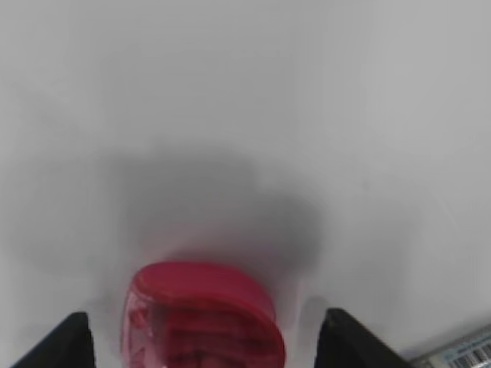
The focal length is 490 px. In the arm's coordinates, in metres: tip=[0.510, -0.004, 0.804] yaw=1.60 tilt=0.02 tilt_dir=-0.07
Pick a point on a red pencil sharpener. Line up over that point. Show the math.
Red pencil sharpener: at (201, 337)
Spot straight below the gripper: (203, 325)
Error right in the image ~ 0.000 m
Error up in the image ~ -0.003 m
Image right, in the arm's axes = (cos(yaw), sin(yaw)) = (cos(1.60), sin(1.60)) = (-0.029, 1.000)
Image up, in the arm's axes = (-sin(yaw), cos(yaw)) = (-1.000, -0.029)
Move = error right * image right + error up * image up = 0.000 * (-0.029, 1.000) + (-0.003) * (-1.000, -0.029) = (0.003, 0.000) m
Goal = tip + move = (0.510, -0.004) + (0.003, 0.000) = (0.513, -0.004) m
Length of the move = sqrt(0.003**2 + 0.000**2) = 0.003 m
Lined up already (within 0.02 m)? 0.003 < 0.02, so yes
